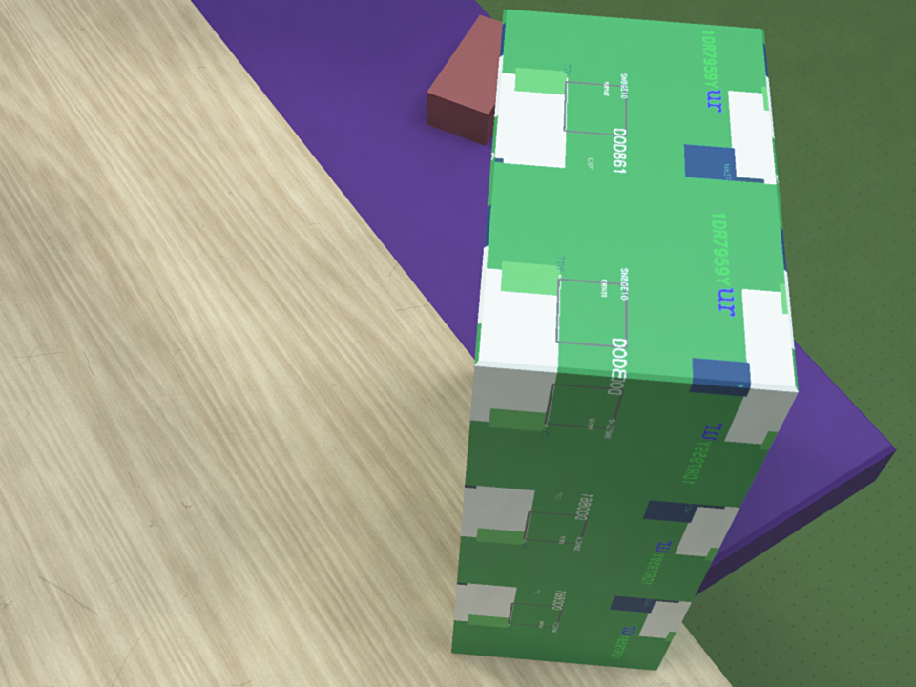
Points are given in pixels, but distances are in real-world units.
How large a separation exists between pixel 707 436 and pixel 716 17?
1596 mm

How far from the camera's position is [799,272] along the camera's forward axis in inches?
58.22

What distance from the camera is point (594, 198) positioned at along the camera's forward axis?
25.3cm

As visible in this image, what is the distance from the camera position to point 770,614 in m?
1.23

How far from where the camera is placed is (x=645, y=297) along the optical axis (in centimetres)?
23.9

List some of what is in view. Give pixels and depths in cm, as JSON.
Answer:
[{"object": "box", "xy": [619, 334], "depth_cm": 23.4}]

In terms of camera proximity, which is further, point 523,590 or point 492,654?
point 492,654

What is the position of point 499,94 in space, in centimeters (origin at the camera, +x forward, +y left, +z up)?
(27.0, -0.9, 5.5)

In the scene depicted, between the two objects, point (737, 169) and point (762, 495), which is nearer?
point (737, 169)

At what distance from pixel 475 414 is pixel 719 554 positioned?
0.17 metres

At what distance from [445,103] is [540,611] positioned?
22.2 centimetres

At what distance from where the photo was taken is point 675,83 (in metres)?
0.27

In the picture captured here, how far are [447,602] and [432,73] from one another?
233 millimetres

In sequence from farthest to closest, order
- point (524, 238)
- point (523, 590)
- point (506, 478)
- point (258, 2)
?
point (258, 2) → point (523, 590) → point (506, 478) → point (524, 238)

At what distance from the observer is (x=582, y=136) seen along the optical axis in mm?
263

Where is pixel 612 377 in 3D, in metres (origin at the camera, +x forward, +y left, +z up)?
(0.230, -0.029, -0.006)

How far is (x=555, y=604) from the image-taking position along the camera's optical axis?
324 mm

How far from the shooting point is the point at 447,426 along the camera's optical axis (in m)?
0.41
